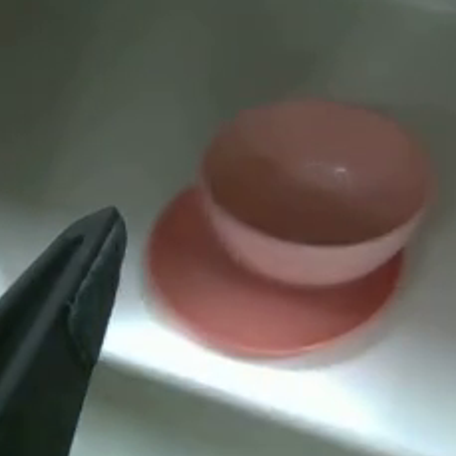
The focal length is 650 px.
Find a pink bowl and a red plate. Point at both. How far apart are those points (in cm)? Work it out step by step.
Pink bowl: pixel (315, 188), depth ≈ 44.0 cm
Red plate: pixel (257, 317), depth ≈ 38.5 cm
Gap in the image plane ≈ 8.8 cm
Depth gap = 44.0 - 38.5 = 5.5 cm
Distance = √(gap in the image plane² + depth gap²) = √(8.8² + 5.5²) = 10.4 cm
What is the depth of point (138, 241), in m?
0.433
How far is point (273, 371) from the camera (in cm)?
37.8
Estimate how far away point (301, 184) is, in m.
0.437
